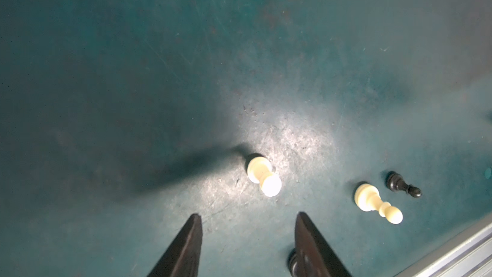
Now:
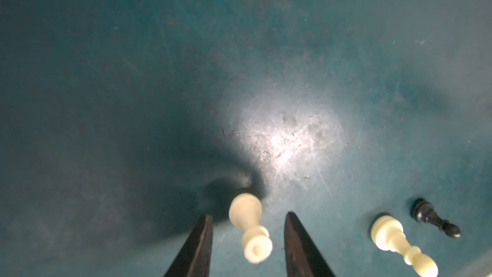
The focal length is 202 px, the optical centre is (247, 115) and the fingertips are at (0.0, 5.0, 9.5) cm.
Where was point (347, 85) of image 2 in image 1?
[331, 79]
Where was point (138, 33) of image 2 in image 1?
[191, 38]
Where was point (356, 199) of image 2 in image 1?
[341, 168]
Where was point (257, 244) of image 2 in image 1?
[271, 182]
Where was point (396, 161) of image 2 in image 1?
[371, 139]
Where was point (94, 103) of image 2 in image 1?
[159, 84]
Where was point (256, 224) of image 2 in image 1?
[268, 171]
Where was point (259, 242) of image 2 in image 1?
[271, 180]
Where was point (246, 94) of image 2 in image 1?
[260, 82]
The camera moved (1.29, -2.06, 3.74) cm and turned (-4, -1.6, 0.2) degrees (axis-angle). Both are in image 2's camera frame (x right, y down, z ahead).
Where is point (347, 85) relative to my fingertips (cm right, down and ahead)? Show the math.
Same point in image 1: (331, 79)
Lens distortion: small
Corrected for the turn = (331, 79) rotated by (4, 1.6, -0.2) degrees = (339, 63)
Disparity in y = 63 - 85 = -22 px
Pixels from centre = 63 - 115 = -52 px
Depth = (focal length * move down - pixels from centre * move ahead) / disparity = (202 * (-2.06) - (-52) * 3.74) / (-22) = (-416.12 - (-194.48)) / (-22) = -221.64 / (-22) = 10.1 cm
Right of the camera = (x - centre x) * depth / focal length = (347 - 247) * 10.1 / 202 = 5.0 cm
Down from the camera = (y - centre y) * depth / focal length = (85 - 115) * 10.1 / 202 = -1.5 cm
From the fingertips = (right, down, depth) - fingertips = (5.0, -1.5, 10.1) - (0.0, 5.0, 9.5) = (5.0, -6.5, 0.6) cm
Between the fingers? no
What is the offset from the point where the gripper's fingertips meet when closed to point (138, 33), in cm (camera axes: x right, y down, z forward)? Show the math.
Same point in image 1: (191, 38)
Lens distortion: small
Corrected for the turn = (191, 38) rotated by (4, 1.6, -0.2) degrees = (195, 22)
Disparity in x = 195 - 138 = 57 px
Pixels from centre = 195 - 247 = -52 px
Depth = (focal length * move right - pixels from centre * move ahead) / disparity = (202 * 1.29 - (-52) * 3.74) / 57 = (260.58 - (-194.48)) / 57 = 455.06 / 57 = 8.0 cm
Right of the camera ≈ -4.3 cm
Down from the camera ≈ -3.0 cm
From the fingertips = (right, down, depth) - fingertips = (-4.3, -3.0, 8.0) - (0.0, 5.0, 9.5) = (-4.3, -8.0, -1.5) cm
Between the fingers? no
